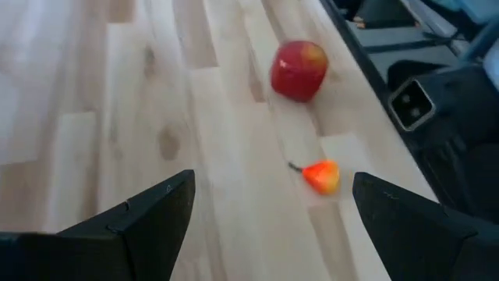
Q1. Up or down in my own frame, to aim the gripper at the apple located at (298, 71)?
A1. up

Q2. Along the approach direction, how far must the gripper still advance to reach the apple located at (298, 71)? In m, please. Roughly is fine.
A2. 0.17

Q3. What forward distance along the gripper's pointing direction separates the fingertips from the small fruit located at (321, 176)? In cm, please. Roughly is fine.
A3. 11

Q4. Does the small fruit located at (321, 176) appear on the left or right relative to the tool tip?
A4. right

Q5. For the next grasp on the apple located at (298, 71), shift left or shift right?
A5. right

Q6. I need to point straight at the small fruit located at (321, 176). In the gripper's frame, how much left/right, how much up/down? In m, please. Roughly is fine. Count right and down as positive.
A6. (0.05, 0.05)

